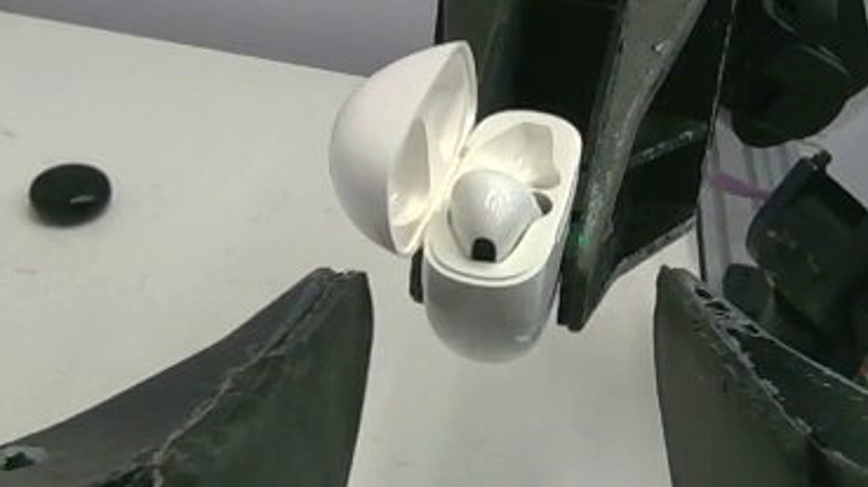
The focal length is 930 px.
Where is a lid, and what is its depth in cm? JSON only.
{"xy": [401, 128], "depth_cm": 13.9}
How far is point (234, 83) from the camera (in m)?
0.74
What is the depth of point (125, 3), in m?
0.82
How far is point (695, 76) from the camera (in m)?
0.21
